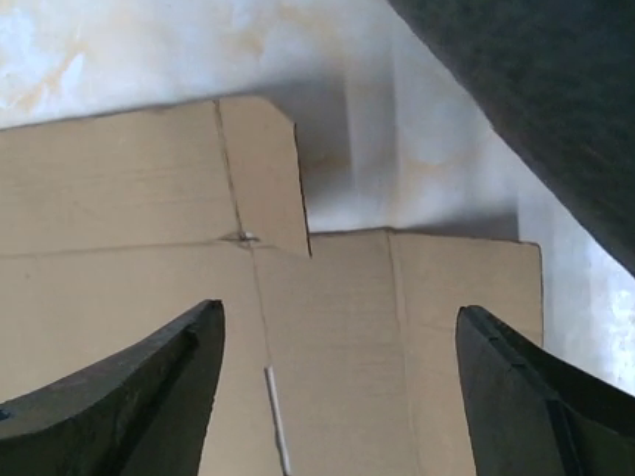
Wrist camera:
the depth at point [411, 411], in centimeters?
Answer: 25.0 cm
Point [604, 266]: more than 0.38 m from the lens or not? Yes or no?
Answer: no
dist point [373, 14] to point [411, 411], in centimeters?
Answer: 16.5 cm
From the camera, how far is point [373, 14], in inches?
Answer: 8.3 in
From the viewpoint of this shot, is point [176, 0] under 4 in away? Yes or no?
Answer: no
